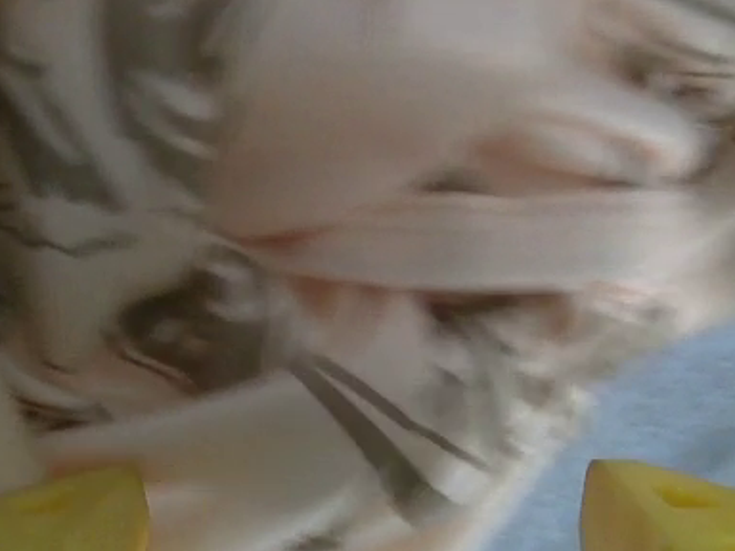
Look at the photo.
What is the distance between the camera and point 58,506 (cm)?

roughly 8.0 cm

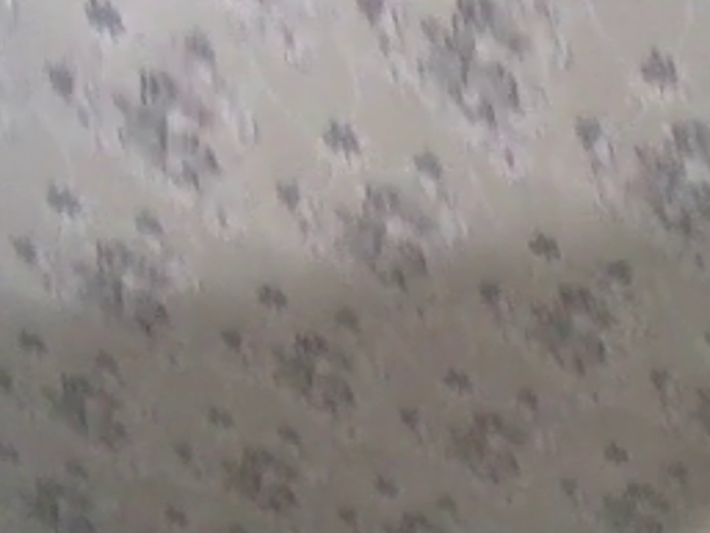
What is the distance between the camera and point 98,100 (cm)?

roughly 40.8 cm

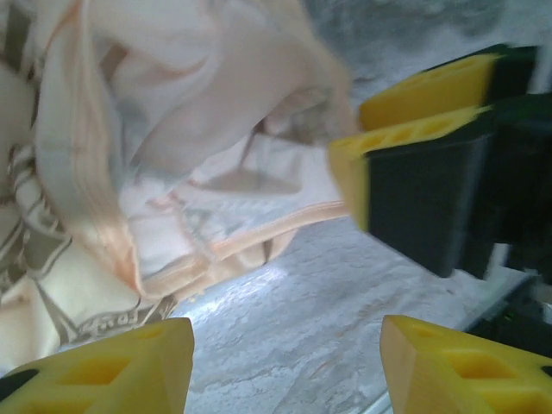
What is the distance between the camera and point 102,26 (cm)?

roughly 12.2 cm

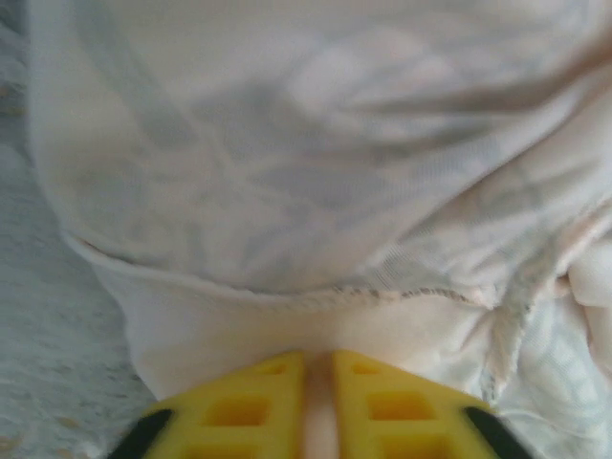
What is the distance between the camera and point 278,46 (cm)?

roughly 6.2 cm

